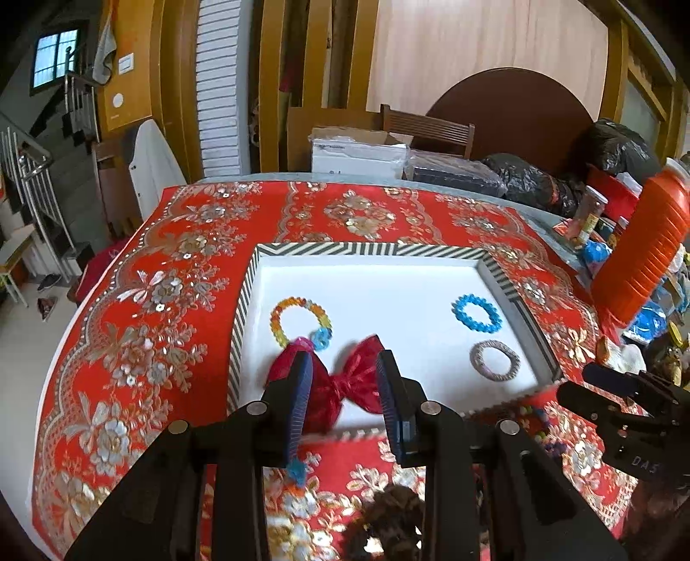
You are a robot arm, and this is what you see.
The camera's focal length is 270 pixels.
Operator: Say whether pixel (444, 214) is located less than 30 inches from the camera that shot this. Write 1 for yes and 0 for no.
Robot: 1
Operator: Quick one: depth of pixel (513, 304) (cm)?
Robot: 30.0 centimeters from the camera.
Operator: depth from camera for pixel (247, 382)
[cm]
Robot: Roughly 21.4 centimeters from the viewpoint.
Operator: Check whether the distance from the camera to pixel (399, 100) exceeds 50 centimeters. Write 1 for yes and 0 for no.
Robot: 1
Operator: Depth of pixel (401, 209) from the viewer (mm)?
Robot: About 500 millimeters.
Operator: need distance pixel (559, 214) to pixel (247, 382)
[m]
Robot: approx 1.153 meters
